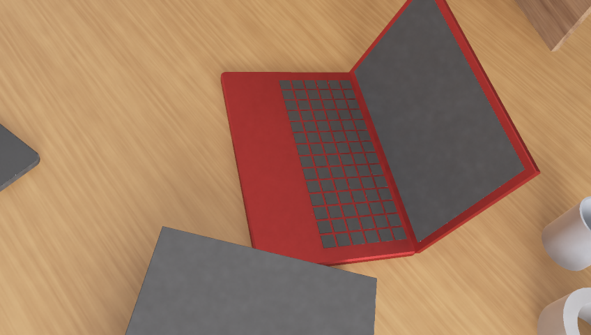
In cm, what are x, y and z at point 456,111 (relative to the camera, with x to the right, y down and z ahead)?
(18.7, -6.5, 58.1)

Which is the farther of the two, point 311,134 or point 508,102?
point 508,102

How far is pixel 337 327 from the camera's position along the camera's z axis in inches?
18.70

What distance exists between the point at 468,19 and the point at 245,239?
638 mm

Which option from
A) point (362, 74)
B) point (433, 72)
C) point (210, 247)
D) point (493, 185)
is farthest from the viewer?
point (362, 74)

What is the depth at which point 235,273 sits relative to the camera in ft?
1.578

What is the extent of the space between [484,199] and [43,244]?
0.469m

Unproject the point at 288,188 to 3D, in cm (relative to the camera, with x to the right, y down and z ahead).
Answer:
(-0.8, 2.6, 62.5)

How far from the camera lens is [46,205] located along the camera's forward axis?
1.811ft

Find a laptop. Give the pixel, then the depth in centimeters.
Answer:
(374, 146), 69.7 centimeters

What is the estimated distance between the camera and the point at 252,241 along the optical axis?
57.6cm

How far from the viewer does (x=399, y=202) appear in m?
0.649

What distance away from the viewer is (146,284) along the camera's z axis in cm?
45.5

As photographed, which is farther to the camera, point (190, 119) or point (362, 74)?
point (362, 74)

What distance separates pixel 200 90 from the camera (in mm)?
694

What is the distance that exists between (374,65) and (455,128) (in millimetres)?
185

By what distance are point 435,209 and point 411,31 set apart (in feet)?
0.776

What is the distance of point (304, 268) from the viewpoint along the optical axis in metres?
0.501
